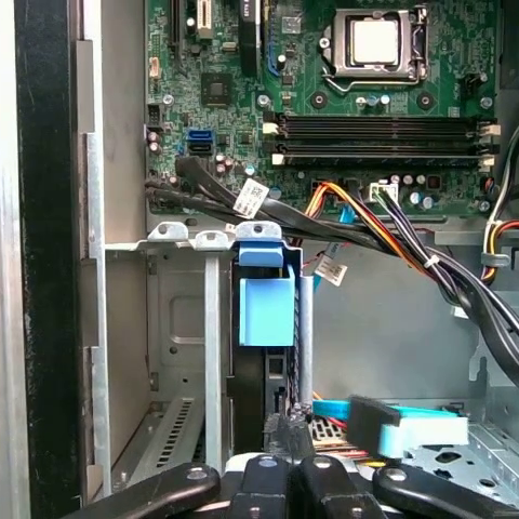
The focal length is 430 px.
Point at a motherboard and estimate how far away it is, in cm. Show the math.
Pixel: (367, 96)
Edge pixels: (147, 109), (494, 109)
Apparent size = 494 - 147 = 347 px
Real size ≈ 24.2 cm
Distance from the camera = focal length * real size / apparent size = 430 * 24.2 / 347 = 30.0 cm
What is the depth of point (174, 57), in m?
0.294
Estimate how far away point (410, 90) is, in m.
0.298
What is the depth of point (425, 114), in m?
0.299
